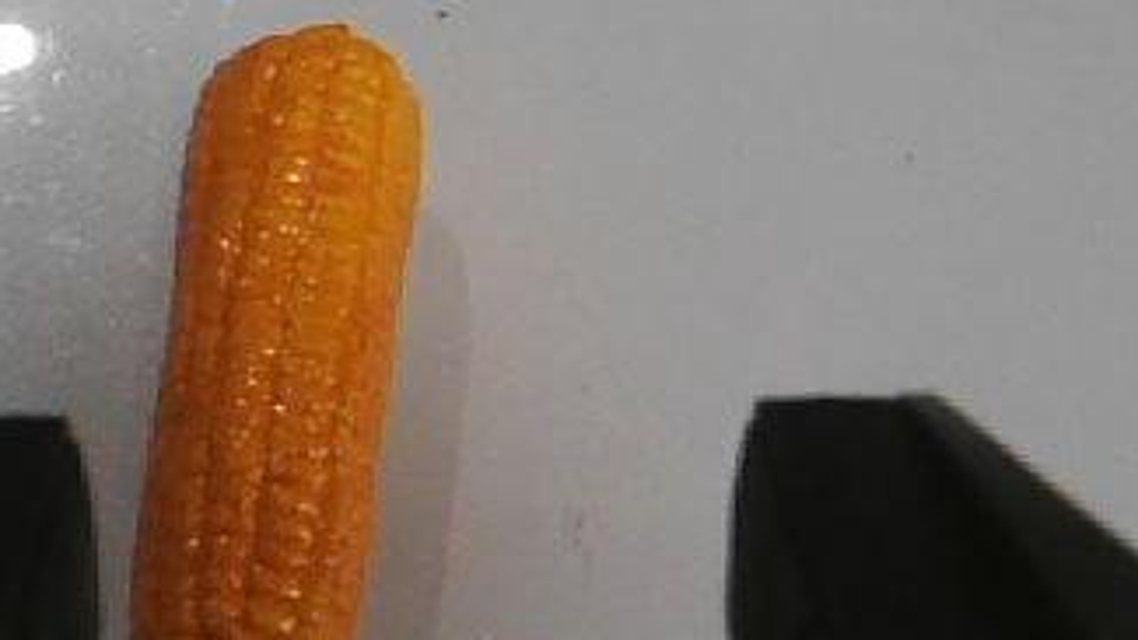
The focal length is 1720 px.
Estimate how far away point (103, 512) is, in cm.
31.8
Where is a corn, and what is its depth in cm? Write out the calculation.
Position in the image: (302, 169)
Endpoints: (158, 401), (384, 431)
Size in the image = √((384 - 158)² + (431 - 401)²) = 228 px
True size ≈ 3.9 cm
Depth = focal length · true size / size in the image = 1720 · 3.9 / 228 = 29.4 cm
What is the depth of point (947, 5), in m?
0.38
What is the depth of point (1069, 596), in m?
0.09
